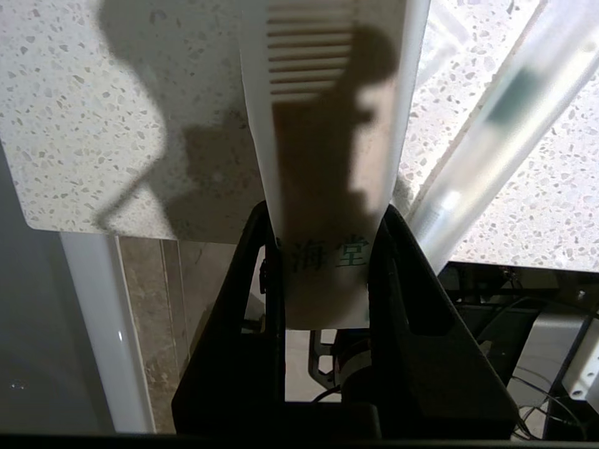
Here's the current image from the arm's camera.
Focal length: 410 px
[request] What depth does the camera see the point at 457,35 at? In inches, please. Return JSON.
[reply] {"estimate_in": 7.5}
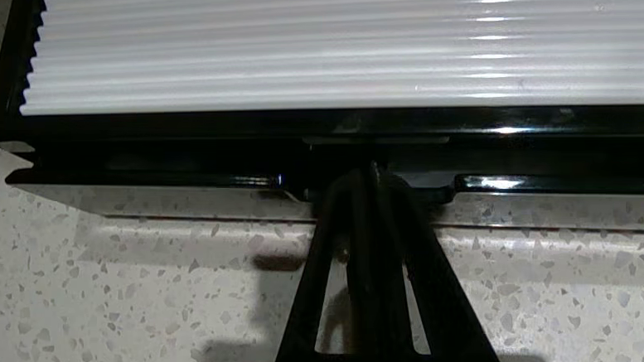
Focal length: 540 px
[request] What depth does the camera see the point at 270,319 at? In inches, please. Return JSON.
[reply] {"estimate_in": 7.4}
